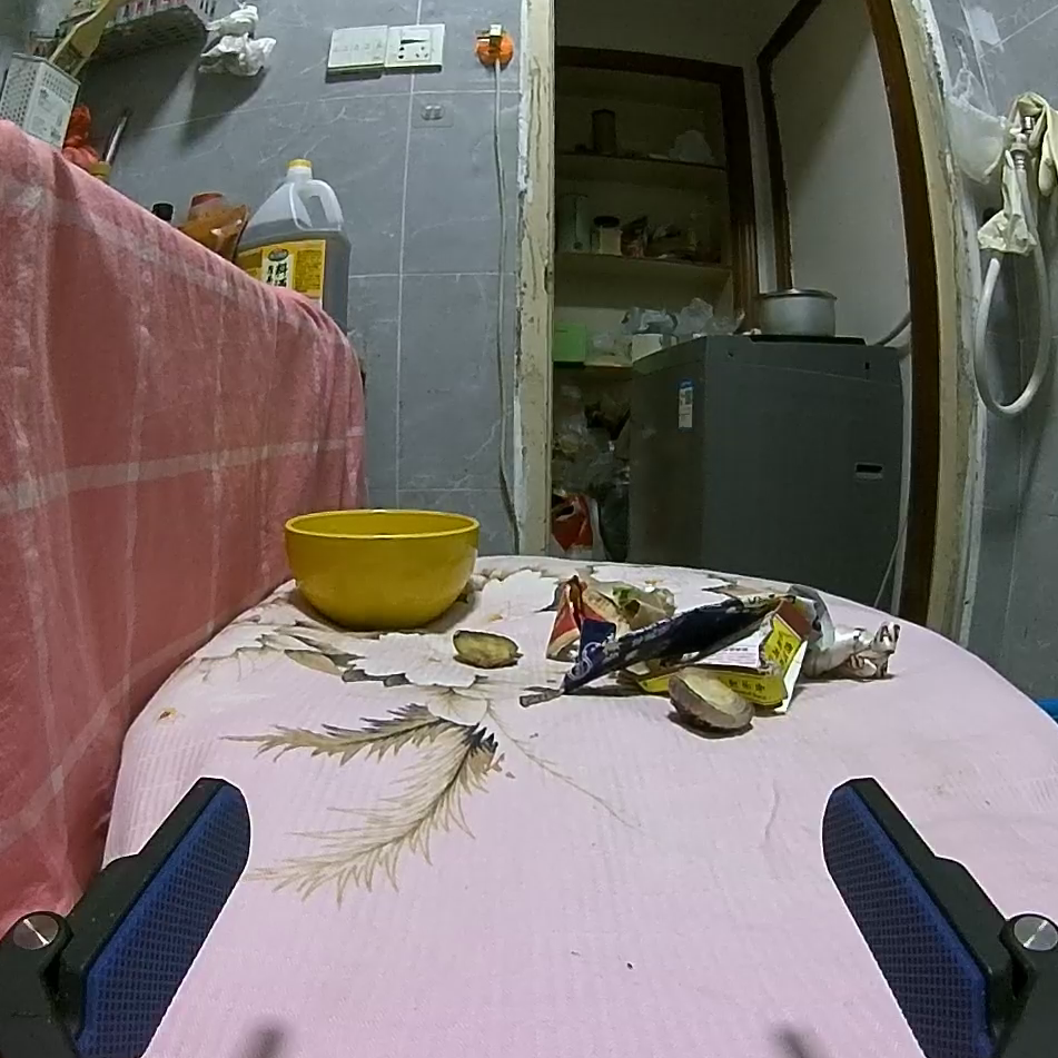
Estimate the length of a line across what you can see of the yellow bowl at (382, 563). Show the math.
Actual span ≈ 12.1 cm
Edges: (290, 569), (473, 569)
Span in the image = 473 - 290 = 183 px
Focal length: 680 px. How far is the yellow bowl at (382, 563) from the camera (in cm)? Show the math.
Distance from the camera = focal length * actual span / span in the image = 680 * 12.1 / 183 = 45.0 cm
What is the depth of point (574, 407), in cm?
185.7
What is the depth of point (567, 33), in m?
1.746
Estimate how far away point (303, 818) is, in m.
0.202
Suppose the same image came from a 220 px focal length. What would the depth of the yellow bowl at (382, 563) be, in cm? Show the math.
Distance from the camera = focal length * actual span / span in the image = 220 * 12.1 / 183 = 14.5 cm
